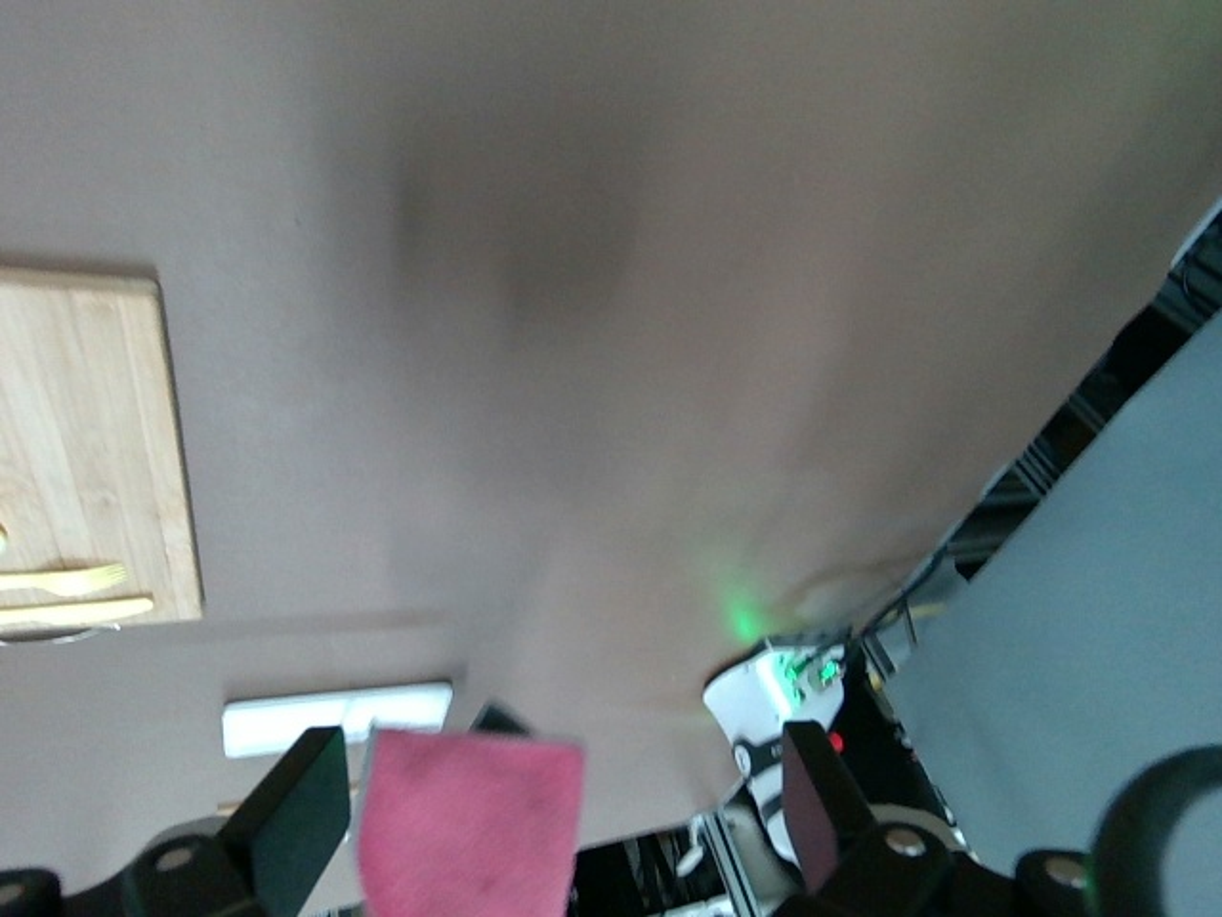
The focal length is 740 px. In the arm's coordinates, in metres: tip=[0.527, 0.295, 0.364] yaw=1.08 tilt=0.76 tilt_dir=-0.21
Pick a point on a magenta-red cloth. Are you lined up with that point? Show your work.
Magenta-red cloth: pixel (468, 816)
Going straight down, the gripper lands at: (418, 94)
Gap right in the image ≈ -0.036 m, ignoring height (the point only appears right of the landing spot because of the viewpoint)
Gap up in the image ≈ -0.121 m
Image right, in the arm's axes = (cos(yaw), sin(yaw)) = (cos(1.08), sin(1.08)) = (0.471, 0.882)
Image up, in the arm's axes = (-sin(yaw), cos(yaw)) = (-0.882, 0.471)
Move = gap right * image right + gap up * image up = -0.036 * (0.471, 0.882) + (-0.121) * (-0.882, 0.471) = (0.090, -0.089) m
Goal = tip + move = (0.527, 0.295) + (0.090, -0.089) = (0.617, 0.206) m
Distance to move = sqrt(0.090^2 + (-0.089)^2) = 0.127 m
Lined up (within 0.02 m)? 0.127 >= 0.02, so no
